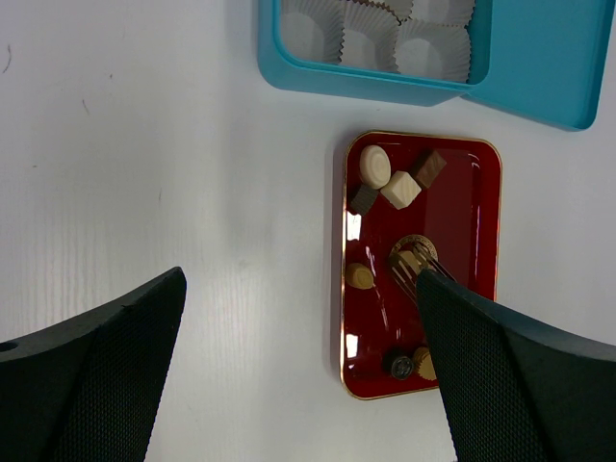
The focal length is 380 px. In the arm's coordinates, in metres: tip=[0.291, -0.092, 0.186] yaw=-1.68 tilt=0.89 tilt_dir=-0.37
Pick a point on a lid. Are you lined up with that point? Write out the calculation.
Lid: pixel (549, 43)
Where the gripper would land if lowered straight down: (240, 249)
Offset right in the picture: about 0.324 m
Offset up in the picture: about 0.212 m
Picture right, in the arm's axes = (cos(yaw), sin(yaw)) = (cos(-1.68), sin(-1.68)) = (-0.109, -0.994)
Picture up, in the arm's axes = (-sin(yaw), cos(yaw)) = (0.994, -0.109)
Move = offset right * picture right + offset up * picture up = 0.324 * (-0.109, -0.994) + 0.212 * (0.994, -0.109) = (0.175, -0.345) m
New position = tip + move = (0.291, -0.092) + (0.175, -0.345) = (0.466, -0.437) m
Distance to move = sqrt(0.175^2 + (-0.345)^2) = 0.387 m
Lined up (within 0.02 m)? 0.387 >= 0.02, so no
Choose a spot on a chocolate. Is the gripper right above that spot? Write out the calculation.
Chocolate: pixel (428, 166)
Where the gripper would land if lowered straight down: (240, 249)
Offset right in the picture: about 0.168 m
Offset up in the picture: about 0.074 m
Picture right, in the arm's axes = (cos(yaw), sin(yaw)) = (cos(-1.68), sin(-1.68)) = (-0.109, -0.994)
Picture up, in the arm's axes = (-sin(yaw), cos(yaw)) = (0.994, -0.109)
Move = offset right * picture right + offset up * picture up = 0.168 * (-0.109, -0.994) + 0.074 * (0.994, -0.109) = (0.055, -0.175) m
New position = tip + move = (0.291, -0.092) + (0.055, -0.175) = (0.346, -0.267) m
Distance to move = sqrt(0.055^2 + (-0.175)^2) = 0.183 m
Lined up (within 0.02 m)? 0.183 >= 0.02, so no
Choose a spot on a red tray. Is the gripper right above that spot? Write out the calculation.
Red tray: pixel (454, 214)
Where the gripper would land if lowered straight down: (240, 249)
Offset right in the picture: about 0.211 m
Offset up in the picture: about 0.030 m
Picture right, in the arm's axes = (cos(yaw), sin(yaw)) = (cos(-1.68), sin(-1.68)) = (-0.109, -0.994)
Picture up, in the arm's axes = (-sin(yaw), cos(yaw)) = (0.994, -0.109)
Move = offset right * picture right + offset up * picture up = 0.211 * (-0.109, -0.994) + 0.030 * (0.994, -0.109) = (0.007, -0.213) m
New position = tip + move = (0.291, -0.092) + (0.007, -0.213) = (0.298, -0.305) m
Distance to move = sqrt(0.007^2 + (-0.213)^2) = 0.213 m
Lined up (within 0.02 m)? 0.213 >= 0.02, so no
